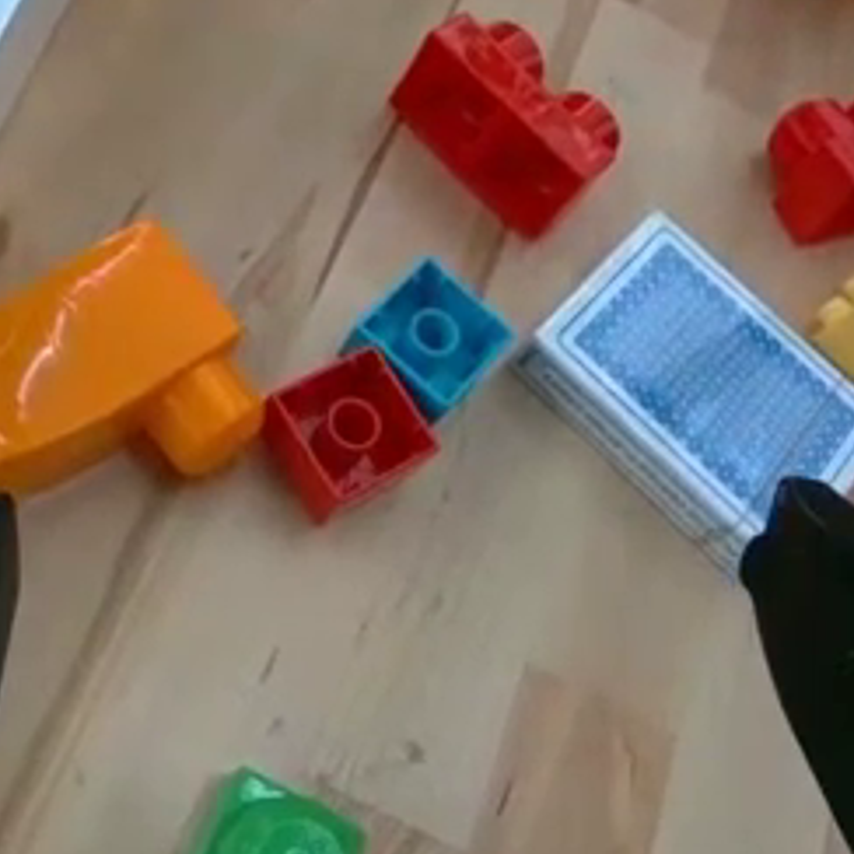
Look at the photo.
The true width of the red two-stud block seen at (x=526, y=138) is 4 centimeters.
